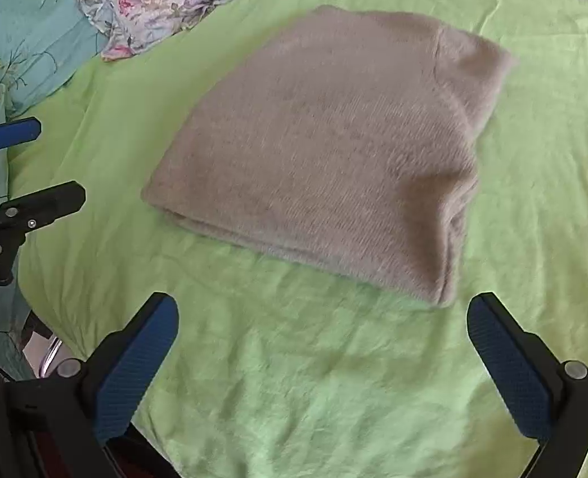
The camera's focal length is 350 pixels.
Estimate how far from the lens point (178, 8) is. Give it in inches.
Depth: 19.3 in.

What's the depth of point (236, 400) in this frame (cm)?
Close to 18.8 cm.

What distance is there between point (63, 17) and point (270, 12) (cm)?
Around 38.8 cm, point to point.

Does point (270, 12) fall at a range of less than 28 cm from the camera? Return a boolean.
False

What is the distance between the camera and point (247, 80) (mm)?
Looks like 258 mm.

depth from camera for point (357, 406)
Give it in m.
About 0.172 m.

